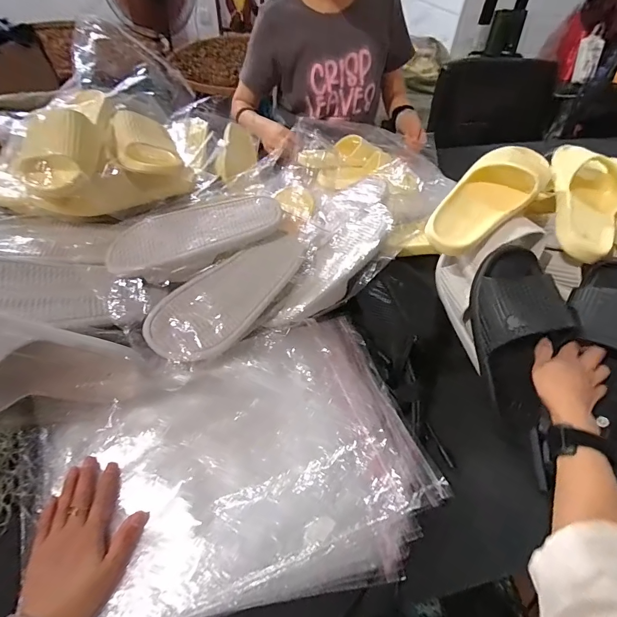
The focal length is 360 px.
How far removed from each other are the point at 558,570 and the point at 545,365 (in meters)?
0.226

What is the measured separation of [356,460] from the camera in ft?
1.440

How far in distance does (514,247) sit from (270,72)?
84.5 cm

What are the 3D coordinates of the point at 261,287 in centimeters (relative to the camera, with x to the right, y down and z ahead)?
(-7.2, -3.1, 55.1)

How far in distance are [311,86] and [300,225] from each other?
62.4cm

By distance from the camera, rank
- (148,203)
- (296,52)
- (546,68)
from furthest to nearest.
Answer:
(546,68) > (296,52) > (148,203)

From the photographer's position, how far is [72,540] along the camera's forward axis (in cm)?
37.9

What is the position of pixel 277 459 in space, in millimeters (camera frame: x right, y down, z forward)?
(-38, 185, 446)

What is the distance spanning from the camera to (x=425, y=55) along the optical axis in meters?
1.708

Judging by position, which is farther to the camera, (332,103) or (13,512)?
(332,103)

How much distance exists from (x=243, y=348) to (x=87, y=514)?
26.0 centimetres

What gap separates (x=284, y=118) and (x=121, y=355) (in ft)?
2.958

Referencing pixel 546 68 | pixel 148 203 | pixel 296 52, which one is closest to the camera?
pixel 148 203

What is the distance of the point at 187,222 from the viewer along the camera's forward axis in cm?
54.6

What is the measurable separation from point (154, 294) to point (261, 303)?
0.491 feet

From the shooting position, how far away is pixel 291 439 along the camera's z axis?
0.462 metres

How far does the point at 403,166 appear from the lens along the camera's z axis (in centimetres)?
64.7

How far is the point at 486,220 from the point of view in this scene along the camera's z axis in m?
0.530

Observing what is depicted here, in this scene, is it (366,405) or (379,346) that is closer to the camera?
(366,405)

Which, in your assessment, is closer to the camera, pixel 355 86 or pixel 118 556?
pixel 118 556

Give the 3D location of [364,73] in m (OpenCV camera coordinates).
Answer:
(0.153, -0.639, 0.987)

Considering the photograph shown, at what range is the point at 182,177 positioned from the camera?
2.029 feet

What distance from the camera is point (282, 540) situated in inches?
15.33
